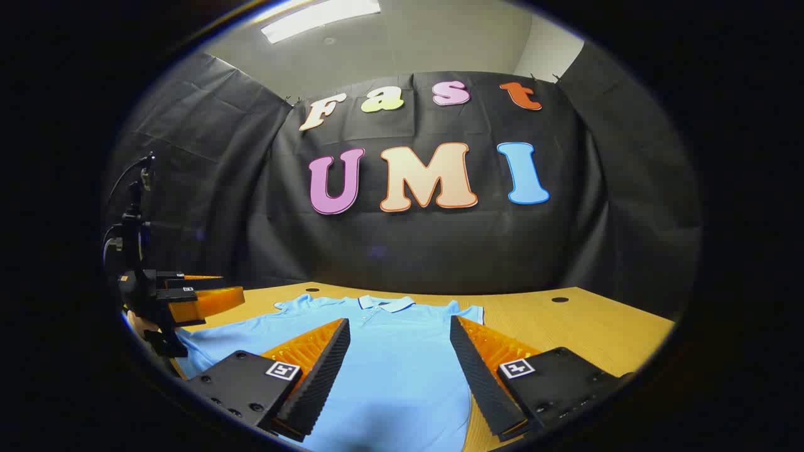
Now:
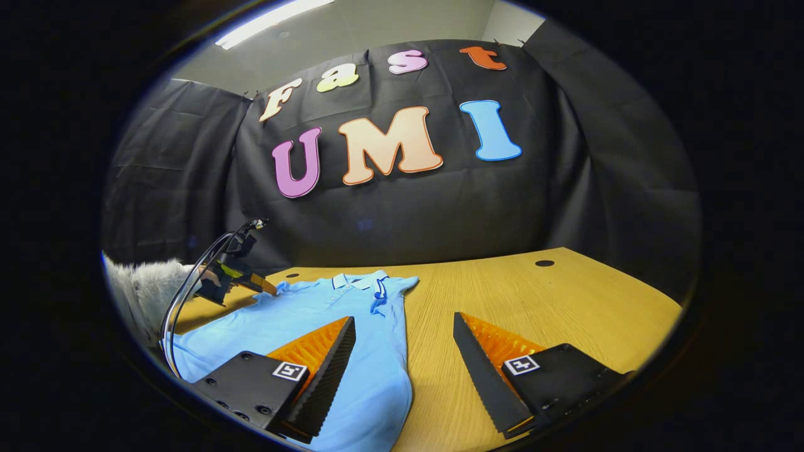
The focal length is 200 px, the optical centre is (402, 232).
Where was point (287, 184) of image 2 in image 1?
[321, 199]
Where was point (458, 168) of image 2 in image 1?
[490, 208]
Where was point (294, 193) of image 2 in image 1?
[328, 210]
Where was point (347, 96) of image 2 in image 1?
[390, 121]
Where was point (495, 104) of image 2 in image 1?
[529, 147]
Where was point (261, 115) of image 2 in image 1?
[302, 124]
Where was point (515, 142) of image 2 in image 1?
[544, 187]
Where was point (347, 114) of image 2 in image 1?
[390, 140]
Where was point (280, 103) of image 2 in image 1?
[322, 115]
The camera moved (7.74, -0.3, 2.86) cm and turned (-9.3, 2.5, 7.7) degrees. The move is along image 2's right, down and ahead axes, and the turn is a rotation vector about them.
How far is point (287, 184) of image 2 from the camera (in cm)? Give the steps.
Same point in image 1: (321, 199)
Lens distortion: too large to triangulate
Estimated depth ~ 72.4 cm
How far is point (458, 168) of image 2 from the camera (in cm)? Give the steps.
Same point in image 1: (490, 208)
Lens distortion: too large to triangulate
Estimated depth ~ 60.7 cm
